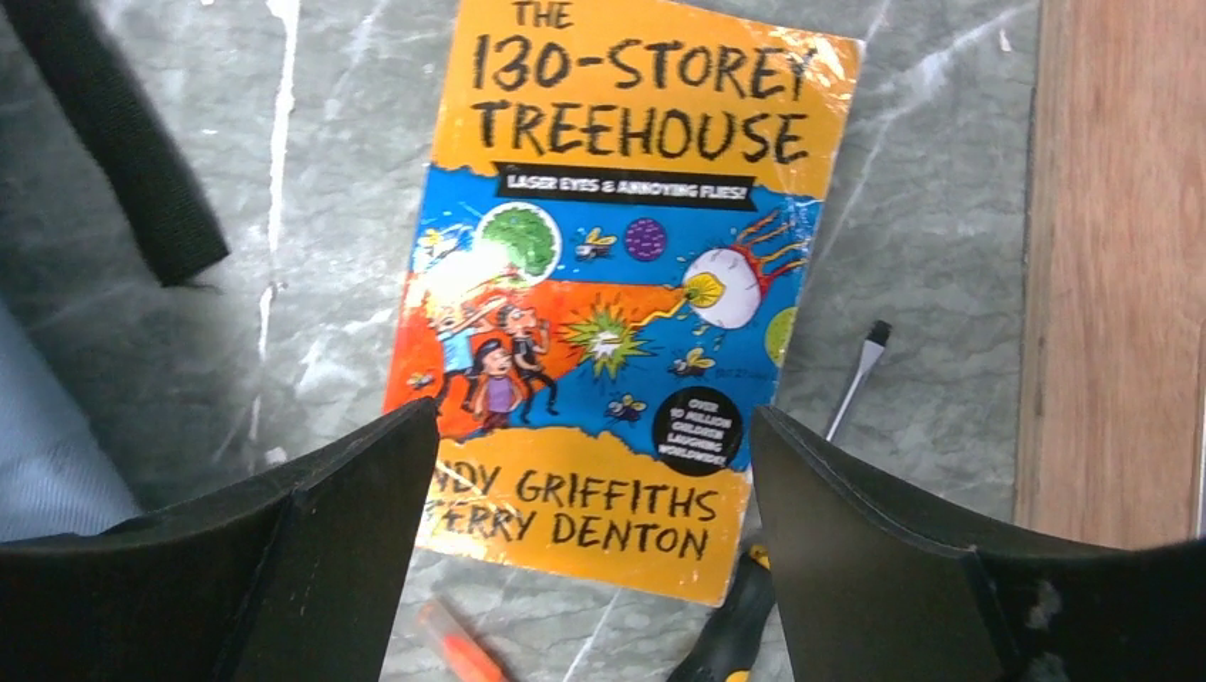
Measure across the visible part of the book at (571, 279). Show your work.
True size ≈ 13.0 cm
Edges: (413, 248), (792, 324)
Apparent size = sqrt((792 - 413)^2 + (324 - 248)^2) = 387 px
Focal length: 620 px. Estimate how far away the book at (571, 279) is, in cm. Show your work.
Depth = focal length * true size / apparent size = 620 * 13.0 / 387 = 20.8 cm
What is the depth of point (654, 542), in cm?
21.8
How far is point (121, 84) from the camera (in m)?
0.211
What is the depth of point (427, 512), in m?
0.213
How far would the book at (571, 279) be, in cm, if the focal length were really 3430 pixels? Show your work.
Depth = focal length * true size / apparent size = 3430 * 13.0 / 387 = 115.2 cm
